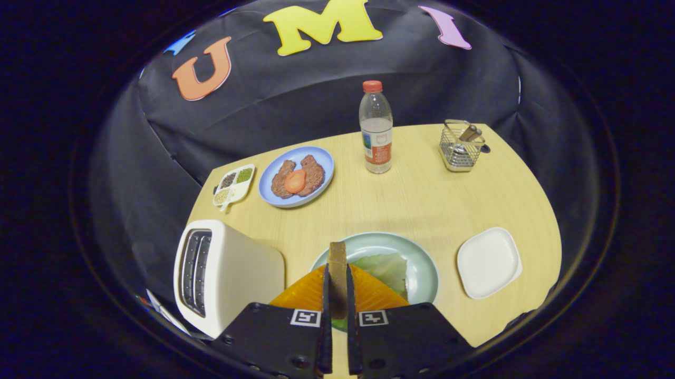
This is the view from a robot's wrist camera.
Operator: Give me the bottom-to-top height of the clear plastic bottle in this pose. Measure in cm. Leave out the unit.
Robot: 22.5
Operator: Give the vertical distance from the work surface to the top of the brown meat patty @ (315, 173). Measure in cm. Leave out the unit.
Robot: 2.2
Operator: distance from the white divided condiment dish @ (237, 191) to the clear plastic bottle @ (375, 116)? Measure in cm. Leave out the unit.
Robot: 42.4
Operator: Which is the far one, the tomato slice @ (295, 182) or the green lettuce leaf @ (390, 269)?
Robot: tomato slice
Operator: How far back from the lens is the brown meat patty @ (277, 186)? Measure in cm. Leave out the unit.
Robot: 40.2
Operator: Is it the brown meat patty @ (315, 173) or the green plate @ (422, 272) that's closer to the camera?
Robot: green plate
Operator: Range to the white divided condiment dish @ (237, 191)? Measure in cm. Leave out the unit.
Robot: 42.4
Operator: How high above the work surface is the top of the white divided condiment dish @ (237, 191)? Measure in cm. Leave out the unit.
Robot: 2.5
